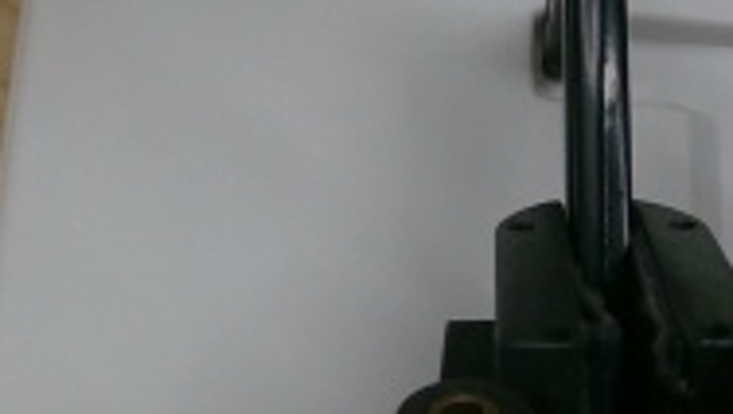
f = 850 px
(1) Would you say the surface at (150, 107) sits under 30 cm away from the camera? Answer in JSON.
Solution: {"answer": true}
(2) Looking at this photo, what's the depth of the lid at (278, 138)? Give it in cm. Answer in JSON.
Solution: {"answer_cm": 17.6}
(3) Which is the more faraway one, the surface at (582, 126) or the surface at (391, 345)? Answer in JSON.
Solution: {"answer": "surface at (391, 345)"}
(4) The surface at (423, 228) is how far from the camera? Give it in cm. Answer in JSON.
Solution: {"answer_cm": 17.3}
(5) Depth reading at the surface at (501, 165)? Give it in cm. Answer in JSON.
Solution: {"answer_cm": 17.6}
